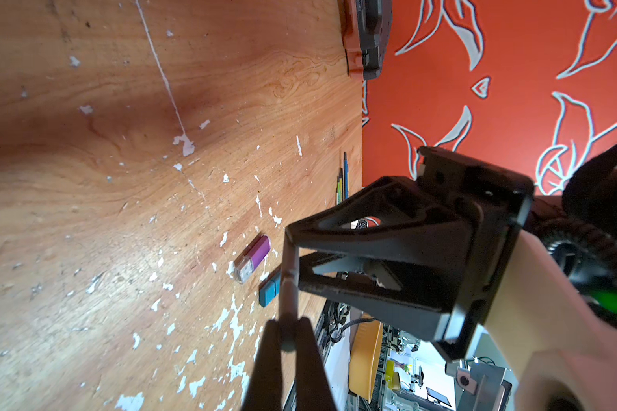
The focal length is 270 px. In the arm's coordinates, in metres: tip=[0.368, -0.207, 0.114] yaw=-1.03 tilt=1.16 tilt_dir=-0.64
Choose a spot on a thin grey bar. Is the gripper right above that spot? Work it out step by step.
Thin grey bar: at (290, 277)
Where the gripper would land: (123, 279)
Error right in the image ≈ 0.020 m
Error up in the image ≈ 0.009 m
Image right, in the arm's axes = (cos(yaw), sin(yaw)) = (cos(-1.03), sin(-1.03)) = (0.515, -0.857)
Image up, in the arm's axes = (-sin(yaw), cos(yaw)) = (0.857, 0.515)
Move = error right · image right + error up · image up = 0.020 · (0.515, -0.857) + 0.009 · (0.857, 0.515) = (0.018, -0.013) m
Target = tip + move = (0.368, -0.207) + (0.018, -0.013) = (0.386, -0.220) m
Length of the move = √(0.018² + (-0.013)²) = 0.022 m
Lined up (within 0.02 m)? 0.022 ≥ 0.02, so no
